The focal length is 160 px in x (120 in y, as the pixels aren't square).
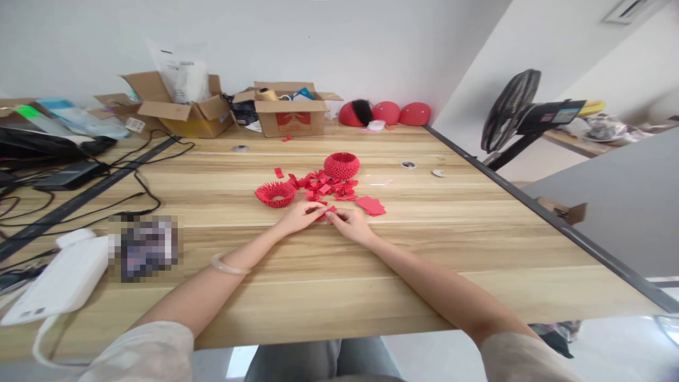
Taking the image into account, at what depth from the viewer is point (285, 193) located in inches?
16.75

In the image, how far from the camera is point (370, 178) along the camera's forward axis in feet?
1.683

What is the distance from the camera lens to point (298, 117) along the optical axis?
64.9cm

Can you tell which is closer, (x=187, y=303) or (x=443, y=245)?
(x=187, y=303)

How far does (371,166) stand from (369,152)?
0.116 metres

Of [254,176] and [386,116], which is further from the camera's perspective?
[386,116]

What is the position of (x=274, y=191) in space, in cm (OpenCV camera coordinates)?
(-15.3, -0.9, 42.9)

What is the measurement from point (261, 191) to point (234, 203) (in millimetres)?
86

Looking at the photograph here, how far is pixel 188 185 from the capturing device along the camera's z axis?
45.3 centimetres

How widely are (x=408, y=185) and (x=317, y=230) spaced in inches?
12.86

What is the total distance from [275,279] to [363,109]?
92.1cm

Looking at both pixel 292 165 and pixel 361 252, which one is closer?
pixel 361 252

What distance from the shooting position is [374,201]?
0.440 meters

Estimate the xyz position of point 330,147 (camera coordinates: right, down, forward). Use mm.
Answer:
(-10, -247, 663)

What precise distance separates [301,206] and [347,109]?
75.8 cm

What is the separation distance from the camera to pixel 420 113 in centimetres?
84.4

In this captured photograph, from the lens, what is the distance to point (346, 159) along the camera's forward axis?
45.2 cm

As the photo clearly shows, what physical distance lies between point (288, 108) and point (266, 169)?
0.301 meters

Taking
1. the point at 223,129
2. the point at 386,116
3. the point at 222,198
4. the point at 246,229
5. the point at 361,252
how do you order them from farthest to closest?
the point at 386,116 > the point at 223,129 > the point at 222,198 > the point at 246,229 > the point at 361,252

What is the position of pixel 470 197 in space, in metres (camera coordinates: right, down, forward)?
(0.399, 0.012, 0.478)

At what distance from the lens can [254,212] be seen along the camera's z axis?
40.1 centimetres

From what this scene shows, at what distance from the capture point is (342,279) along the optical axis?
29.0cm

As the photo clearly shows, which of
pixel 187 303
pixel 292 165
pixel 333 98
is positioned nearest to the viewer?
pixel 187 303
